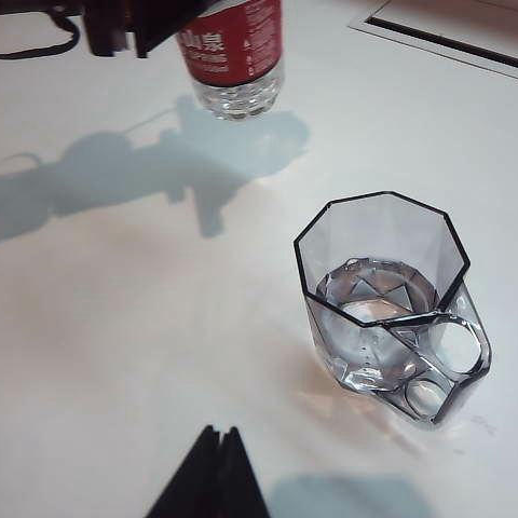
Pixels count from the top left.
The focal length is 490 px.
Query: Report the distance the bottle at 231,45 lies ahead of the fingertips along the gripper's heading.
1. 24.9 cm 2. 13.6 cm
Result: 1
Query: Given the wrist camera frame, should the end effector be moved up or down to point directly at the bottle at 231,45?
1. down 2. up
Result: 2
